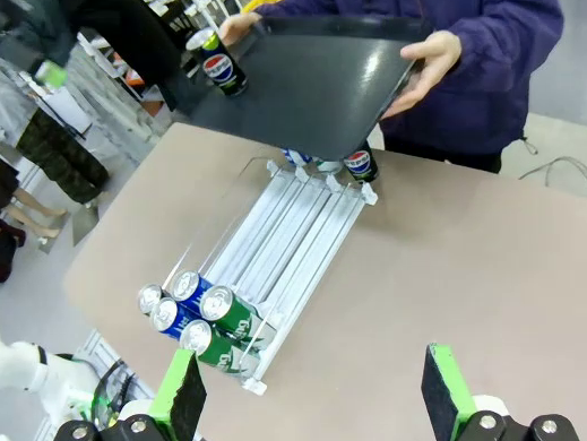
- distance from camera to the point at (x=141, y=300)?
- Depth: 62.2 centimeters.
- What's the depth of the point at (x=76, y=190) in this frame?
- Its depth is about 252.0 centimeters.
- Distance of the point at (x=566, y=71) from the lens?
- About 176.1 centimeters from the camera.
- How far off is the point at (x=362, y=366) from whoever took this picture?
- The depth is 54.4 centimeters.
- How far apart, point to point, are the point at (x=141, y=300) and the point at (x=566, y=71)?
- Looks like 225.6 centimeters.
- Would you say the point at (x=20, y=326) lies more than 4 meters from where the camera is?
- no
